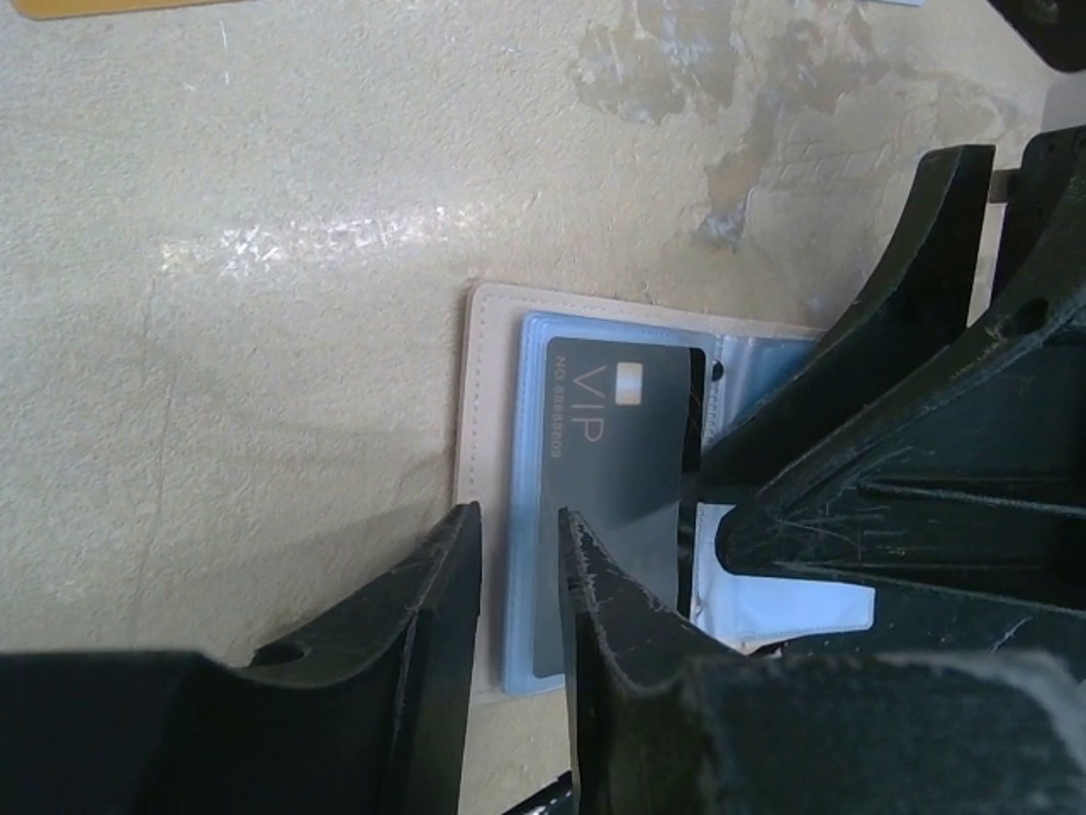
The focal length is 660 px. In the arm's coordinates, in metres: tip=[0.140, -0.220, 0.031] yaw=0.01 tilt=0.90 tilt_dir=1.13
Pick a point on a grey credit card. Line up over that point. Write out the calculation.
Grey credit card: pixel (623, 399)
Spot straight below the gripper: (485, 508)
Error right in the image ~ 0.038 m
Error up in the image ~ 0.027 m
Image right, in the arm's axes = (cos(yaw), sin(yaw)) = (cos(0.01), sin(0.01)) = (1.000, 0.010)
Image up, in the arm's axes = (-sin(yaw), cos(yaw)) = (-0.010, 1.000)
Move = error right * image right + error up * image up = 0.038 * (1.000, 0.010) + 0.027 * (-0.010, 1.000) = (0.038, 0.027) m
Goal = tip + move = (0.140, -0.220) + (0.038, 0.027) = (0.178, -0.193) m
Length of the move = sqrt(0.038**2 + 0.027**2) = 0.047 m
Lined up already (within 0.02 m)? 0.047 >= 0.02, so no
